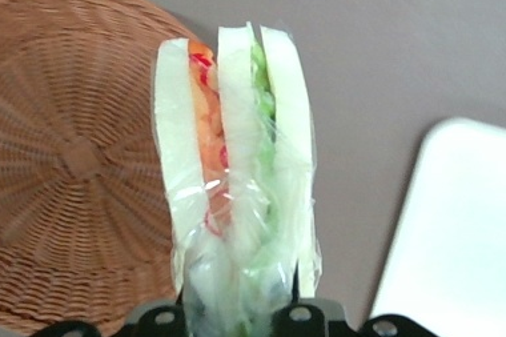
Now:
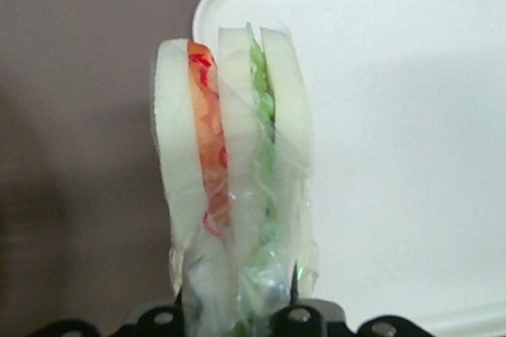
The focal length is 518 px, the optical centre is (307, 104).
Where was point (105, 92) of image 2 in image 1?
[348, 152]
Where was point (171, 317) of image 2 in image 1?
on the gripper
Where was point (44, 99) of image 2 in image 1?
hidden
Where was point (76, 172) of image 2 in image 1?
hidden
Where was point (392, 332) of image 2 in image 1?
on the gripper
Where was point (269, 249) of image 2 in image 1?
moved
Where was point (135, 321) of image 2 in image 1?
on the gripper
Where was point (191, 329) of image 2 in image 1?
on the gripper
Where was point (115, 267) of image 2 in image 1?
hidden
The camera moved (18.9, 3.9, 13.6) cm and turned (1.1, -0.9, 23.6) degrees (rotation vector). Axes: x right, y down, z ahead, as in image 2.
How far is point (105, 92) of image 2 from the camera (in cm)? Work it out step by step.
In image 1: (348, 152)
Lens distortion: small
Corrected for the turn = (348, 152) rotated by (-1.1, 0.9, -23.6) degrees = (374, 140)
Shift in x = 374 - 105 = 269 px
Pixels from centre = 374 - 307 = 67 px
Depth = (focal length × move right - pixels from centre × move ahead) / shift = (518 × 18.9 - 67 × 13.6) / 269 = (9790.2 - 911.2) / 269 = 8879 / 269 = 33.0 cm
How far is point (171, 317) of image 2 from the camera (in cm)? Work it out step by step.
In image 1: it moves with the camera, so can't triangulate
Depth by eye ≈ 11.6 cm
